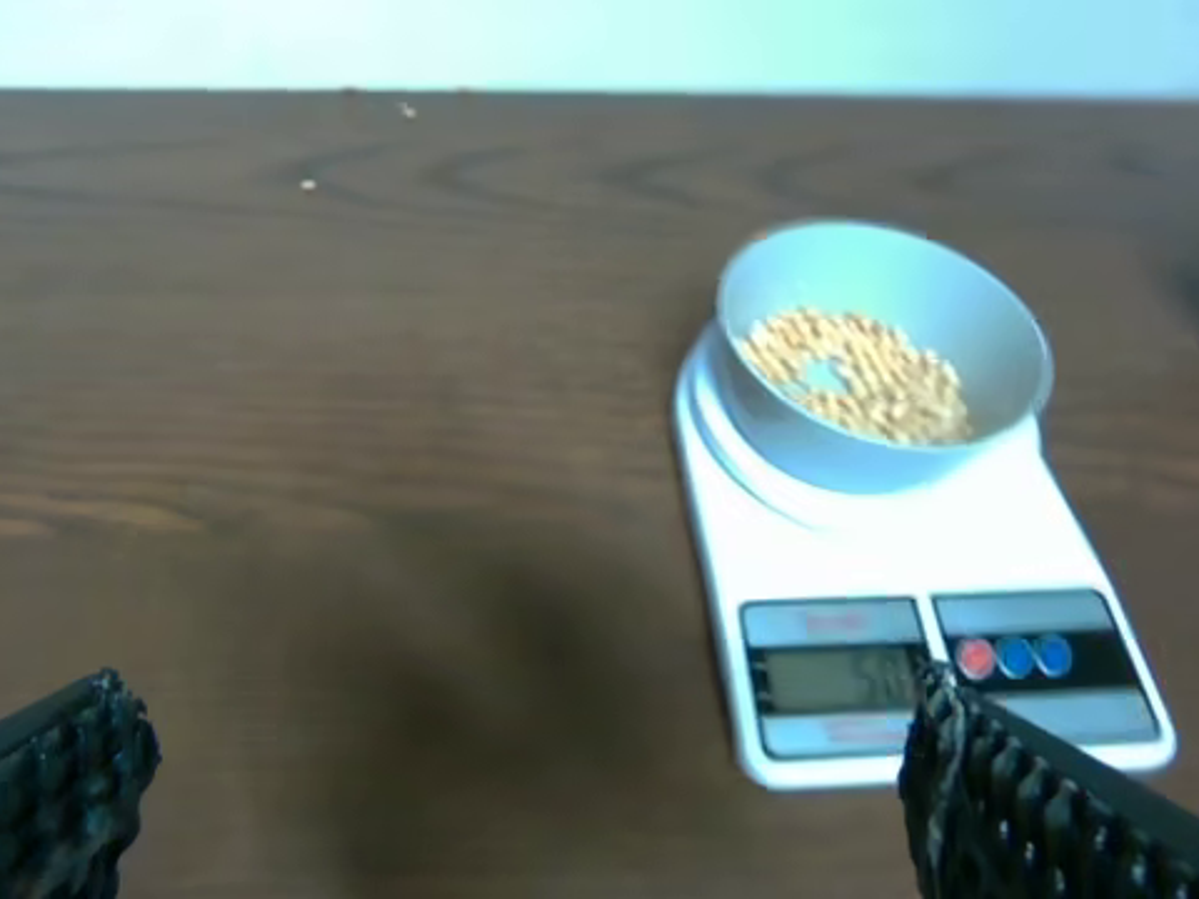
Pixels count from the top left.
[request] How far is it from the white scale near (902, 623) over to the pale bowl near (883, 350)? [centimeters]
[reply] 11.5 cm
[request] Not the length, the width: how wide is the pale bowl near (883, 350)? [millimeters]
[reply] 118 mm
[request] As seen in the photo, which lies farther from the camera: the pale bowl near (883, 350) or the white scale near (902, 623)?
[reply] The pale bowl
